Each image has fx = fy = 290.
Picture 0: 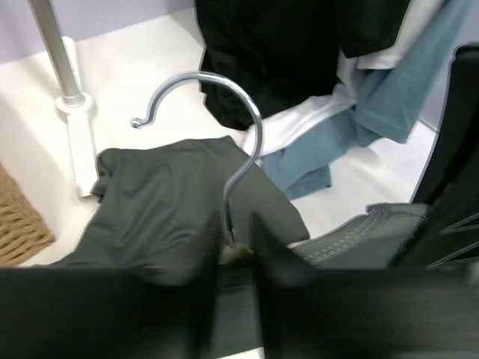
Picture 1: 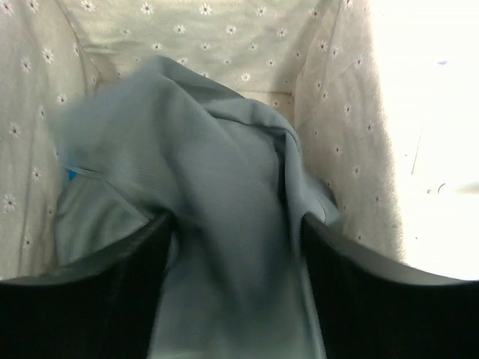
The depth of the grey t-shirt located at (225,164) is 14.6cm.
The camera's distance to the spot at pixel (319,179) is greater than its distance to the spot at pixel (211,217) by 10.7cm.
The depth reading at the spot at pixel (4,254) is 17.0cm.
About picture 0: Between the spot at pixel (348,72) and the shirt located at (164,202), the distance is 36.0cm.
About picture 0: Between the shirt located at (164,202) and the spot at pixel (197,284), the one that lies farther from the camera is the shirt located at (164,202).
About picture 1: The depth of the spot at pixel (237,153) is 14.9cm.
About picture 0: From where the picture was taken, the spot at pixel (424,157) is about 55.4cm away.
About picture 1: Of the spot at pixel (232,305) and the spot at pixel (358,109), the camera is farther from the spot at pixel (358,109).
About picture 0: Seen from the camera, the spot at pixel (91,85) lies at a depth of 53.9cm.
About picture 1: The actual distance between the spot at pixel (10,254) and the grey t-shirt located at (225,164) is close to 14.5cm.
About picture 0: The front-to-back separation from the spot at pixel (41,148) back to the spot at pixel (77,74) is 7.2cm.
